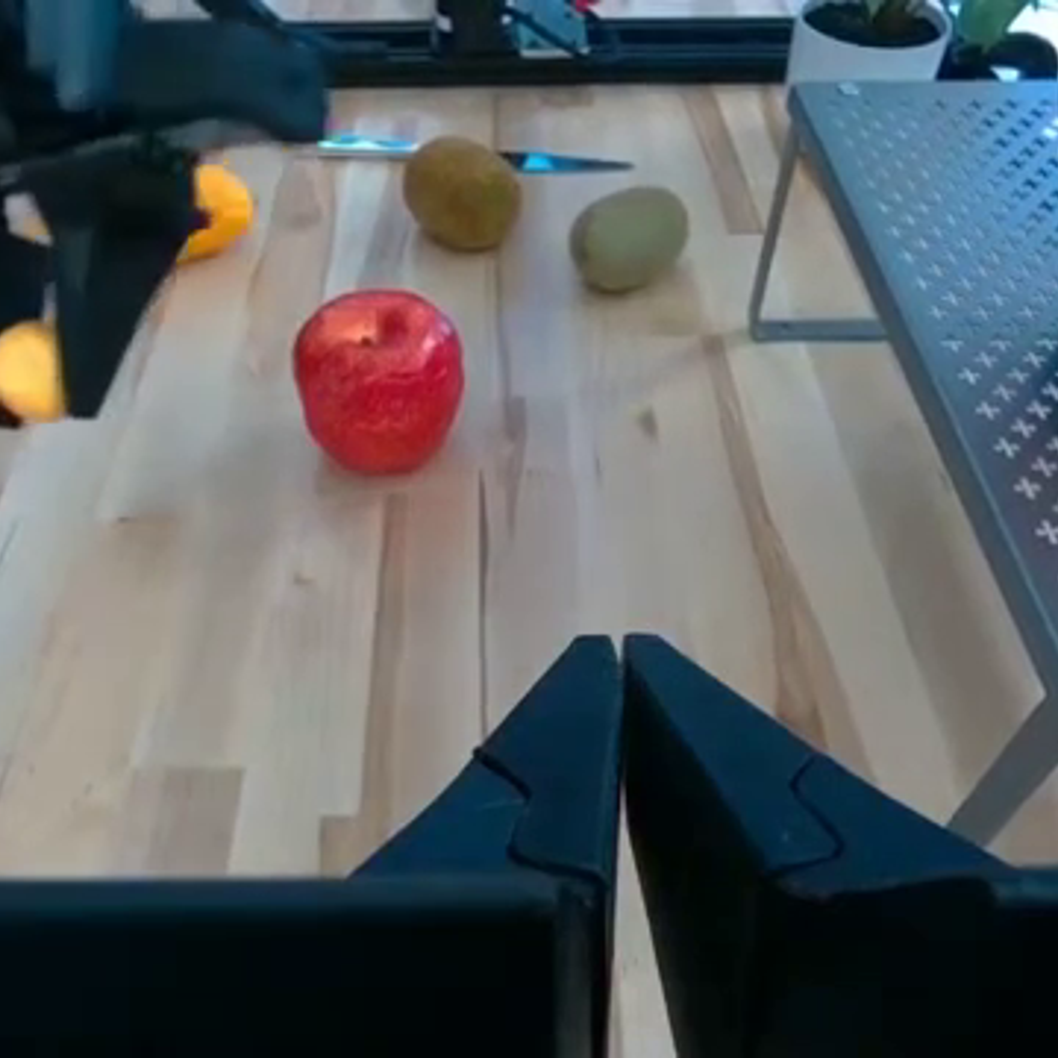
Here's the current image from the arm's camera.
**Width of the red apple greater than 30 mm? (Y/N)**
Y

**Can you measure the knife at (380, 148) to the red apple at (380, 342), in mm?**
Approximately 298 mm.

